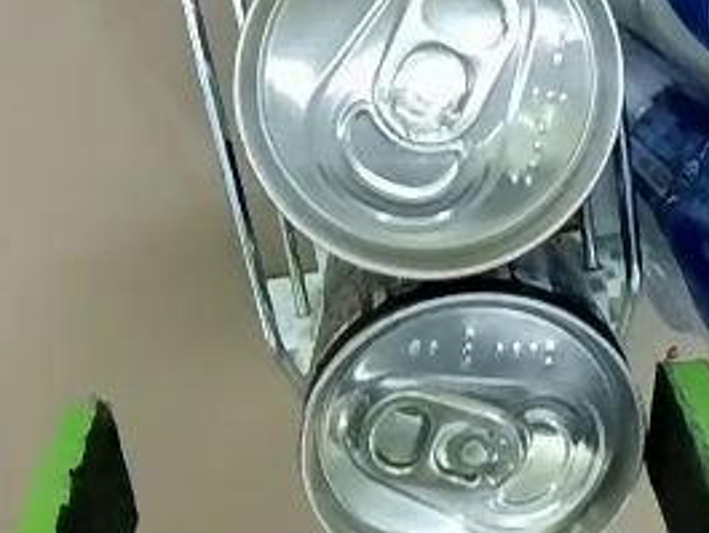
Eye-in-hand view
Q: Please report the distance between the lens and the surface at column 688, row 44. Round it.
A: about 16 centimeters
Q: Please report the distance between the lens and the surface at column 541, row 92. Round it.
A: about 13 centimeters
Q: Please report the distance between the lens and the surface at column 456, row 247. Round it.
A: about 13 centimeters
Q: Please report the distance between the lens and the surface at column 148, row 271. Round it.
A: about 27 centimeters
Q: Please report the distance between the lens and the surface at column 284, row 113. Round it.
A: about 13 centimeters
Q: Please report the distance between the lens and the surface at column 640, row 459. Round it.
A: about 14 centimeters
